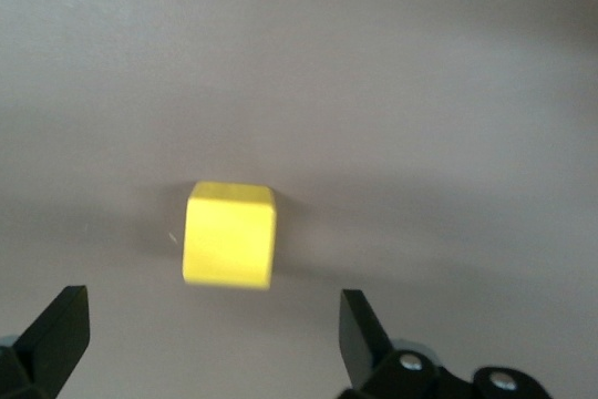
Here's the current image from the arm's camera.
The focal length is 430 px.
Find the distance between the block and the camera. (in cm)
Answer:
Close to 24.1 centimetres.
2.7 centimetres: is the block wider than that? Write 1 for yes and 0 for no.
Answer:
1
